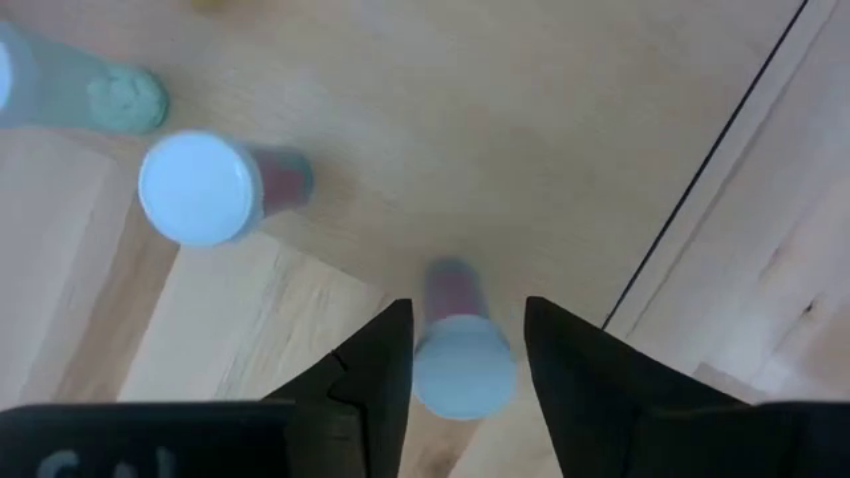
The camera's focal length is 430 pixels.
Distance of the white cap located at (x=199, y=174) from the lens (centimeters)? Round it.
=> approx. 9 cm
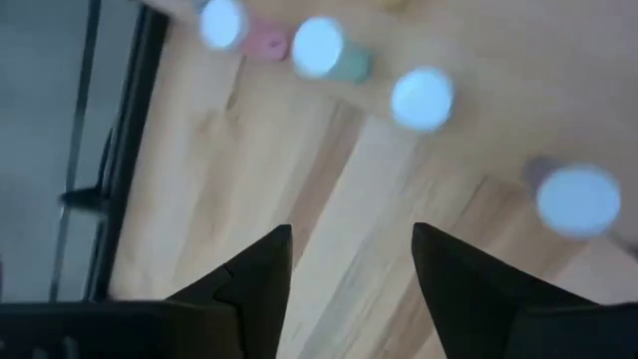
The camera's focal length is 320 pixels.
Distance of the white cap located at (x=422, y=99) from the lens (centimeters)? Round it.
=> approx. 14 cm
